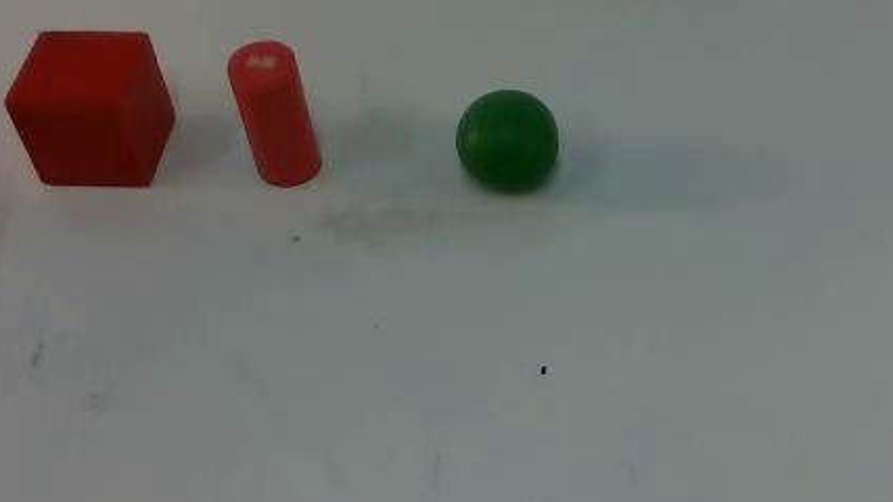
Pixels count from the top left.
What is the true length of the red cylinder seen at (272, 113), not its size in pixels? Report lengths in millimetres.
I'd guess 66 millimetres.
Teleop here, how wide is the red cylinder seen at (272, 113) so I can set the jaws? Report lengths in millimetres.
roughly 28 millimetres
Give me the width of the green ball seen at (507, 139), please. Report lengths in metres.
Best guess: 0.044 metres.
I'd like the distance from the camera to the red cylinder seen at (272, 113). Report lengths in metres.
It's roughly 0.541 metres from the lens.
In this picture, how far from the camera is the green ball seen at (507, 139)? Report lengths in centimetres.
It's roughly 54.0 centimetres from the lens.
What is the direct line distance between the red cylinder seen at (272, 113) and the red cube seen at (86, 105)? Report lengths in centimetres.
Close to 7.8 centimetres.
